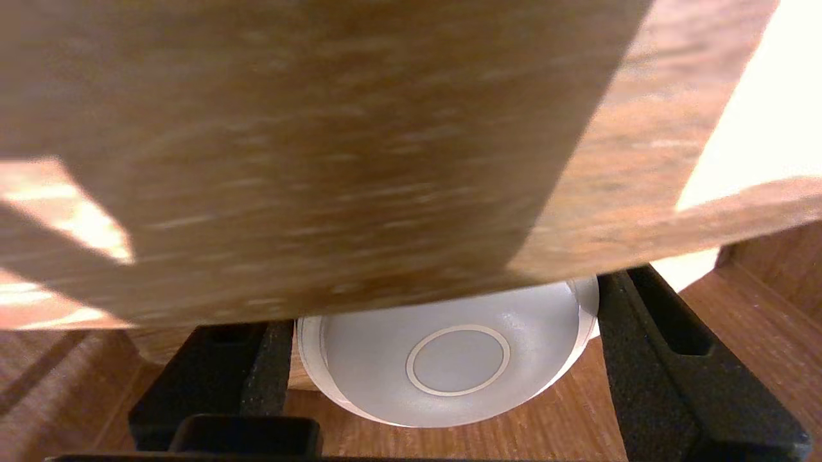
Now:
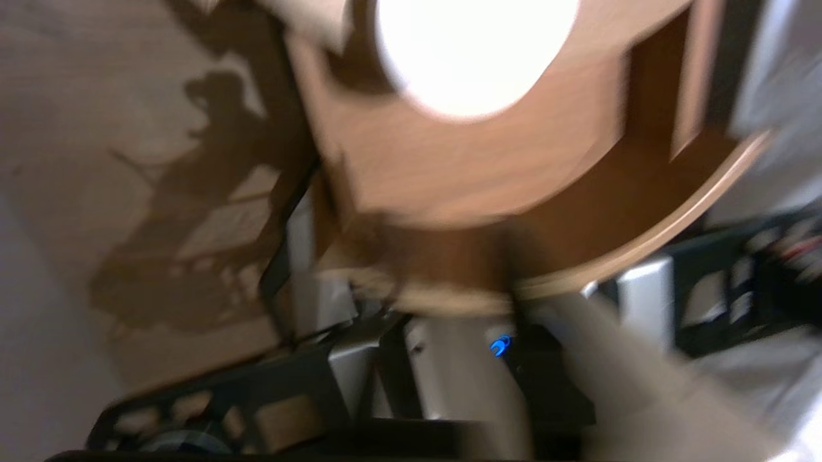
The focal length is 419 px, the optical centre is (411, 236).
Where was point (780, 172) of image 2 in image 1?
out of view
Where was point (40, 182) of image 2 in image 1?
out of view
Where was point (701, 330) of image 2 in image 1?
out of view
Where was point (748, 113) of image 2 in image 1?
out of view
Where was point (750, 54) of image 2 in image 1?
out of view
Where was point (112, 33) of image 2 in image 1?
out of view
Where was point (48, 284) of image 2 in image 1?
out of view
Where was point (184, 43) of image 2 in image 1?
out of view
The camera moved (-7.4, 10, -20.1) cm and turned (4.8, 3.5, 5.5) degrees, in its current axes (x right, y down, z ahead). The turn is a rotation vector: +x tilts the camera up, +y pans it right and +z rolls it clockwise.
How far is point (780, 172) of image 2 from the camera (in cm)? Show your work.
Same point in image 1: out of view, so can't triangulate
Depth by eye ≈ 53.7 cm
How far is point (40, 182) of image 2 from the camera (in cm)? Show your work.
Same point in image 1: out of view, so can't triangulate
Depth by eye ≈ 74.9 cm
